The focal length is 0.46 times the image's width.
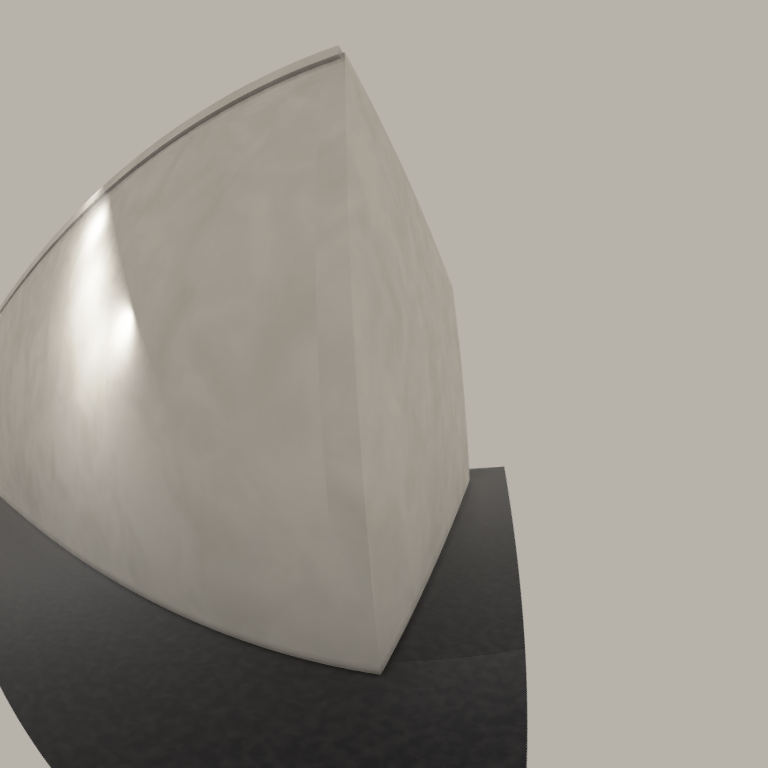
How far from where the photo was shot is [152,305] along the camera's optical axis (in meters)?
1.350

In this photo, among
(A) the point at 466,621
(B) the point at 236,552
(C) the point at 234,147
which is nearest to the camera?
(B) the point at 236,552

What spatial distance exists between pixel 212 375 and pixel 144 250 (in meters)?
0.918

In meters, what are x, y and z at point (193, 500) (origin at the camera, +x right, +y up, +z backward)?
(-0.737, -0.451, -1.182)

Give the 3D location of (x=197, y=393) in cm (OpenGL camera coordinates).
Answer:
(-70.1, -3.6, -120.3)

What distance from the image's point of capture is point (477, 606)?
1.318m

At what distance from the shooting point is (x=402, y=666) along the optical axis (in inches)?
37.29

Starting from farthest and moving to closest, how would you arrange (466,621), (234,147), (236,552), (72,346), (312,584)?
1. (72,346)
2. (234,147)
3. (466,621)
4. (236,552)
5. (312,584)

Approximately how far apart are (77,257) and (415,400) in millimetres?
2590

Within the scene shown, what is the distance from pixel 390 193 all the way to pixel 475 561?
2.108 metres

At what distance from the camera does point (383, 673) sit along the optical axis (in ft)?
2.994

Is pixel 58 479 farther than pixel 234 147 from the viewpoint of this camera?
Yes

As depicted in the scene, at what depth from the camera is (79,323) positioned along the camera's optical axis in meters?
1.632

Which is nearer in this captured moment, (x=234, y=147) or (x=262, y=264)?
(x=262, y=264)

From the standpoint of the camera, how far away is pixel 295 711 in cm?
70.6

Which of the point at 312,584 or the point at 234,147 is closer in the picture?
the point at 312,584

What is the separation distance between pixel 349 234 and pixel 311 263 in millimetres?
155

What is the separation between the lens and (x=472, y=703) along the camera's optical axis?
2.342ft

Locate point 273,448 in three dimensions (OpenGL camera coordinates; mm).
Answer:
(-352, -206, -1077)

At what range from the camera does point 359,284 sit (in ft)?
3.633

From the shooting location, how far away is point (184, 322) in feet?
4.135

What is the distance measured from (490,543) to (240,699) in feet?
5.846

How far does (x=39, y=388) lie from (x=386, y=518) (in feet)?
9.422
